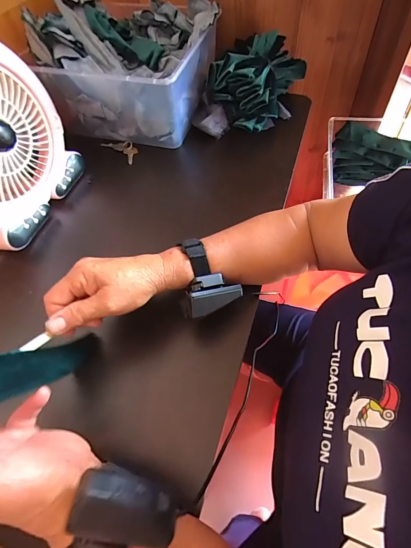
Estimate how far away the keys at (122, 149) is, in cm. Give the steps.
Endpoints: (101, 143), (132, 164)
Real size ≈ 7.1 cm
Size in the image = √((132 − 101)² + (164 − 143)²) = 37 px
Focal length ≈ 310 px
Distance = focal length × real size ÷ size in the image = 310 × 7.1 ÷ 37 = 59.5 cm
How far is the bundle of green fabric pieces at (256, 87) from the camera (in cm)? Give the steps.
Endpoints: (255, 33), (256, 132)
Real size ≈ 19.7 cm
Size in the image = √((256 − 255)² + (132 − 33)²) = 99 px
Distance = focal length × real size ÷ size in the image = 310 × 19.7 ÷ 99 = 61.7 cm
